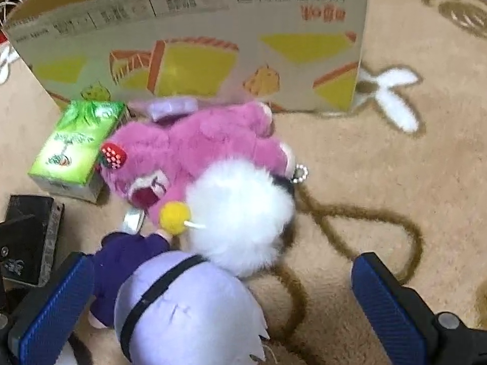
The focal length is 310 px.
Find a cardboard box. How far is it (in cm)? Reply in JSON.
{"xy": [231, 32], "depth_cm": 16.3}
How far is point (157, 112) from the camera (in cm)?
19.2
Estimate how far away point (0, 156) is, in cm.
24.9
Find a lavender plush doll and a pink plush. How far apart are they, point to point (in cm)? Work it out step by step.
Lavender plush doll: pixel (189, 326), depth: about 11.3 cm
Pink plush: pixel (164, 160), depth: about 17.3 cm
Difference across the image: about 7.0 cm
Depth difference = 17.3 - 11.3 = 6.0 cm
Total distance = sqrt(difference across the image^2 + depth difference^2) = sqrt(7.0^2 + 6.0^2) = 9.2 cm
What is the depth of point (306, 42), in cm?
16.2
